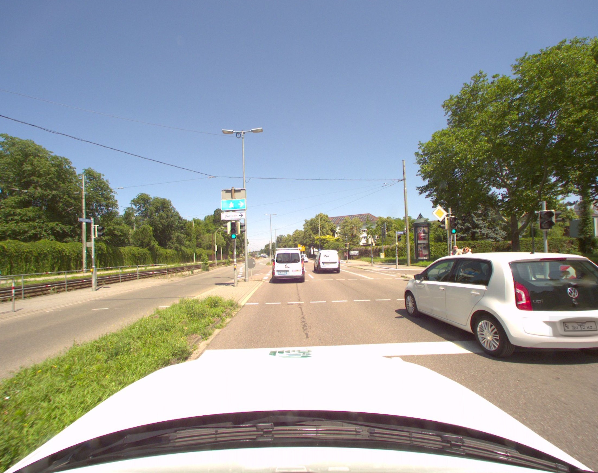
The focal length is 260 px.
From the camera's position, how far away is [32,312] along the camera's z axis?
756 centimetres

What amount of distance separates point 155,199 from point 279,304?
55.3 metres

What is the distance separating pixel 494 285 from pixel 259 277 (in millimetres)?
14856

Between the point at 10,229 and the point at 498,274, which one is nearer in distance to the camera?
the point at 498,274

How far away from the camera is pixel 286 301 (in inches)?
326

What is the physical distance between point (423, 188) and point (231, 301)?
31.7 m

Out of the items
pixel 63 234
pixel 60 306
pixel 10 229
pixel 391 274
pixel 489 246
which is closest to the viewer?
pixel 60 306

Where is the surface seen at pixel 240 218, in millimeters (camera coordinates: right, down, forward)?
(-2882, -856, 12653)

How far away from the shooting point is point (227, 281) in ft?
51.5

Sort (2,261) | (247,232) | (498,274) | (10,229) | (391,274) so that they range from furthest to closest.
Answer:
(10,229), (2,261), (391,274), (247,232), (498,274)

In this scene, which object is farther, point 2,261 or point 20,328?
point 2,261

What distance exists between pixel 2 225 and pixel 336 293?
41242mm

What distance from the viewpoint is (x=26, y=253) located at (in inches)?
833

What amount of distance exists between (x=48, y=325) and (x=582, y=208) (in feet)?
196

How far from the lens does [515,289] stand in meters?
3.51

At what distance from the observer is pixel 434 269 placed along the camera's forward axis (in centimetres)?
551

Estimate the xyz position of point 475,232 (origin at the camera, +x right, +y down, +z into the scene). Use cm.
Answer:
(2913, -55, 4499)

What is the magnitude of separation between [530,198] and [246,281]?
26.2 meters

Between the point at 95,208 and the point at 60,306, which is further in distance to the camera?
the point at 95,208

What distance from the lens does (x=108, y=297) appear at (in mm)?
10395

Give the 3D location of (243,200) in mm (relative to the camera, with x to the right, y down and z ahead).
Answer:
(-2721, -1716, 12697)

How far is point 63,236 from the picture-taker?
2762cm

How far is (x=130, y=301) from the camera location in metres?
9.03
